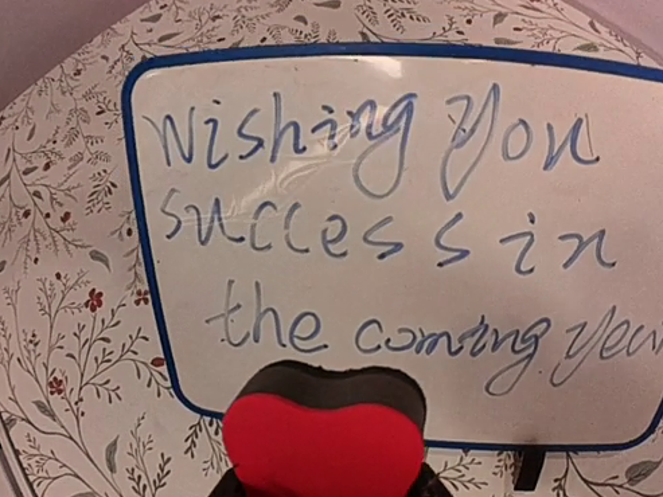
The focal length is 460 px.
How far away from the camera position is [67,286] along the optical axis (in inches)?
13.45

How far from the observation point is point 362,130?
18.4cm

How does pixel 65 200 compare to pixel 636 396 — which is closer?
pixel 636 396

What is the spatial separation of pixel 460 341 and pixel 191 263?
0.140m

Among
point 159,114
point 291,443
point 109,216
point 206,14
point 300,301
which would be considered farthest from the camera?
point 206,14

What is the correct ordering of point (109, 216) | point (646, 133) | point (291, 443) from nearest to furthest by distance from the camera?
point (291, 443) < point (646, 133) < point (109, 216)

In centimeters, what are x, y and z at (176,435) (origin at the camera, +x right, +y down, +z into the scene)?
(-10.4, 12.7, 28.2)

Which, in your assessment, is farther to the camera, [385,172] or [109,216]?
[109,216]

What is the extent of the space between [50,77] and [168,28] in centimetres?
17.0

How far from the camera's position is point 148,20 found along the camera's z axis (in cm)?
49.5

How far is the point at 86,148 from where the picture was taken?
16.11 inches

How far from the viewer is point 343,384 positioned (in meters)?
0.082

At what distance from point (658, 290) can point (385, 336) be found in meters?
0.138

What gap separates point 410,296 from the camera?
210 millimetres

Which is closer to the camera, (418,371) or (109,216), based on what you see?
(418,371)

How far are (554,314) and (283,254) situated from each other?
0.133 metres

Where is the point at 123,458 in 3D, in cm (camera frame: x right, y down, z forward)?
(-14.6, 14.8, 27.7)

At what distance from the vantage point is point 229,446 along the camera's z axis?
3.13 inches

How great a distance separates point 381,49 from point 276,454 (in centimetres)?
15.1

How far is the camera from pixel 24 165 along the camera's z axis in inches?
16.29

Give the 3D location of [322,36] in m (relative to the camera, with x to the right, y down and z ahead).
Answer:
(-0.009, -0.214, 0.431)

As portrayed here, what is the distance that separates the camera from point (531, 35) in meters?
0.406

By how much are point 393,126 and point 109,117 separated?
36.1cm
